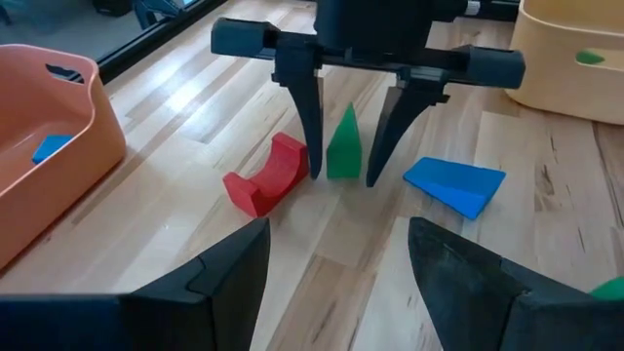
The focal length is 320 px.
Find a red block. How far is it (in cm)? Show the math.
Pixel: (256, 193)
Edges: (236, 204), (300, 142)
Apparent size = sqrt((300 - 236)^2 + (204 - 142)^2) = 89 px
Real size: about 6.5 cm
Distance from the camera = focal length * real size / apparent size = 320 * 6.5 / 89 = 23.4 cm
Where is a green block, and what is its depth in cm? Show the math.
Pixel: (343, 157)
Edges: (331, 141), (360, 141)
Apparent size = 360 - 331 = 29 px
Real size: about 2.1 cm
Distance from the camera = focal length * real size / apparent size = 320 * 2.1 / 29 = 23.2 cm
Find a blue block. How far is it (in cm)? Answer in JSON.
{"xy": [462, 184], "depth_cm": 21.5}
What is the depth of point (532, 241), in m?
0.204
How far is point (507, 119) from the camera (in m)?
0.282
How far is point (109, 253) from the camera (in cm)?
22.0
